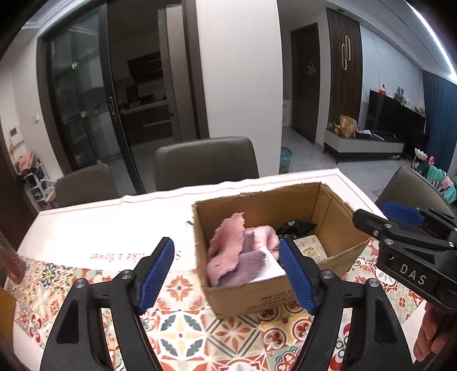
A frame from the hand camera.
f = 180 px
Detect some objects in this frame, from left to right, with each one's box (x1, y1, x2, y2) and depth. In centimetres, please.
dark gray chair: [55, 164, 119, 207], 56.2 cm
dark gray chair: [155, 137, 259, 191], 61.8 cm
brown cardboard box: [193, 183, 368, 319], 31.6 cm
purple cloth: [217, 250, 266, 287], 22.5 cm
blue trash bin: [279, 146, 292, 174], 178.5 cm
beige packet: [294, 235, 328, 264], 29.1 cm
brown cardboard box: [339, 115, 357, 138], 180.7 cm

